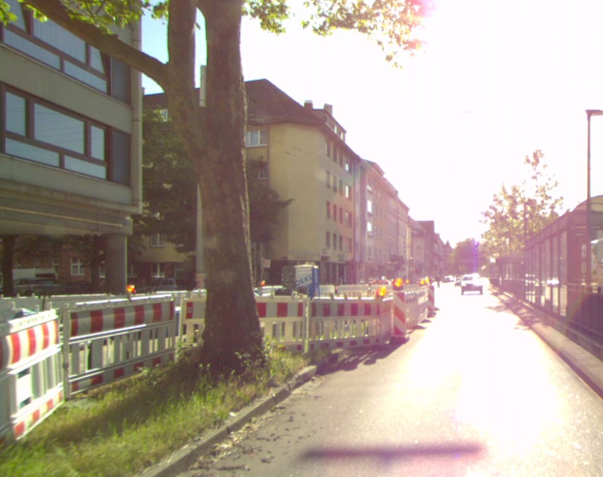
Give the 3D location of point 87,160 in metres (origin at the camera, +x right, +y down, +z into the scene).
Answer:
(-5.97, -2.30, 19.54)

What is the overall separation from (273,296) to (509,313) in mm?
11975

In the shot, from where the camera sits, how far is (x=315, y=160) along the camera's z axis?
46640 mm

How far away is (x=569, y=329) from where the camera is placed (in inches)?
414

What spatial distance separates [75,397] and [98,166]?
1413cm

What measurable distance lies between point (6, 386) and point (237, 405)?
2.12 m

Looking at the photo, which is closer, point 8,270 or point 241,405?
point 241,405

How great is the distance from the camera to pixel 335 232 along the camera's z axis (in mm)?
50767

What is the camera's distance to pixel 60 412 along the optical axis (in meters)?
6.41

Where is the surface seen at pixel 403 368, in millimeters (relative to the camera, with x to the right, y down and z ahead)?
(1860, 2333, 9335)

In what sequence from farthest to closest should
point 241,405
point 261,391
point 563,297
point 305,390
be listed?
point 563,297 → point 305,390 → point 261,391 → point 241,405

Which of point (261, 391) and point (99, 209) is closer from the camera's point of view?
point (261, 391)

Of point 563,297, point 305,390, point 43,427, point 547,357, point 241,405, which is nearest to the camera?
point 43,427

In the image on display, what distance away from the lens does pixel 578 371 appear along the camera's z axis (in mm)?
7053

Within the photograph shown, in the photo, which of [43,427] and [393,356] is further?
[393,356]

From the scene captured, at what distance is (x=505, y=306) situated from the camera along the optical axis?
2310cm

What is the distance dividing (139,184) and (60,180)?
3203 millimetres

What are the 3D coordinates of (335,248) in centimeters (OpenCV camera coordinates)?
(365, 88, 5055)

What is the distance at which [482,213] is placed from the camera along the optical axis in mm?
36253

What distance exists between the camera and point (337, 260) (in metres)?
51.1

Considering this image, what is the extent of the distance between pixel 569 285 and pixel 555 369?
3.98 metres

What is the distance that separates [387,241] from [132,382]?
70353mm

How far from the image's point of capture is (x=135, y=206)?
2109 cm
